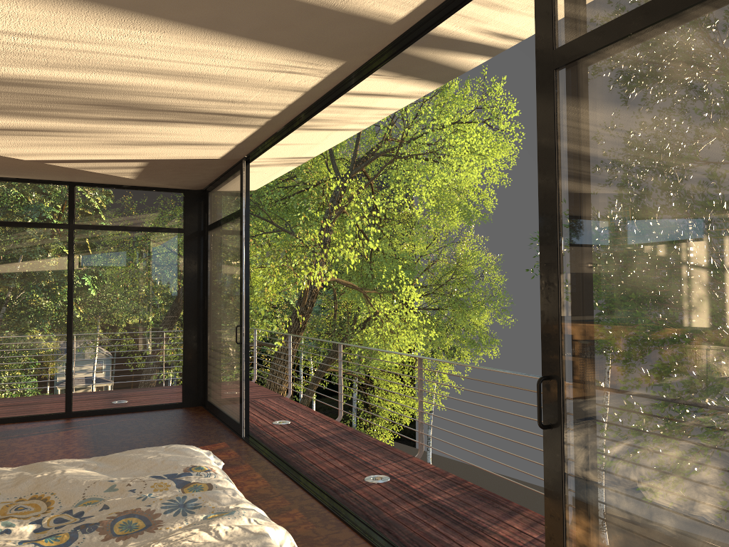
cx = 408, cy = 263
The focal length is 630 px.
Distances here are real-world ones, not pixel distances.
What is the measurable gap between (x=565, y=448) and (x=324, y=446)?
3.56 meters

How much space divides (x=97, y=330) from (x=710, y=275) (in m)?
6.65

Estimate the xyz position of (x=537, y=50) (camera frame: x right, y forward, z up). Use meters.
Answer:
(0.43, 2.10, 0.71)

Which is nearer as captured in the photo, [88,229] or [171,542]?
[171,542]

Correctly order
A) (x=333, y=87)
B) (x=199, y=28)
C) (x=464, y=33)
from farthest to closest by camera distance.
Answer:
1. (x=333, y=87)
2. (x=464, y=33)
3. (x=199, y=28)

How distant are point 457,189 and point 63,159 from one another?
39.3 feet

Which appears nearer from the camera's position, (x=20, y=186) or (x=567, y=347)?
(x=567, y=347)

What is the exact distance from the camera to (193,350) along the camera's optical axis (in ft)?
23.6

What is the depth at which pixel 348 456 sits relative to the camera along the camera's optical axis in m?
4.87

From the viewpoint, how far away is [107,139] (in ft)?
13.7

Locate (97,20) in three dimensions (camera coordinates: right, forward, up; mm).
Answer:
(-1142, 2314, 896)

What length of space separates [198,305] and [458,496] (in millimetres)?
4425

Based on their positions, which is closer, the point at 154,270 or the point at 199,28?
the point at 199,28

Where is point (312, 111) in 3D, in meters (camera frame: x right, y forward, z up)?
(-0.64, 4.20, 1.02)

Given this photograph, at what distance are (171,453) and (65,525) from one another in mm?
808

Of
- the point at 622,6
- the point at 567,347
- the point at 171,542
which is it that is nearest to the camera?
the point at 171,542

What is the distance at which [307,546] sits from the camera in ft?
10.4

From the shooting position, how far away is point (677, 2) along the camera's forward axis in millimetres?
1617

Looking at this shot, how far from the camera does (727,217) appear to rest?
149 cm

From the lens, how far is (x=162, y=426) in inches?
241

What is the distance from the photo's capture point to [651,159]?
1.69 m

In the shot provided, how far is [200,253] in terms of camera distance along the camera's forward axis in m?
7.28

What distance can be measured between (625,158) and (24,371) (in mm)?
6628
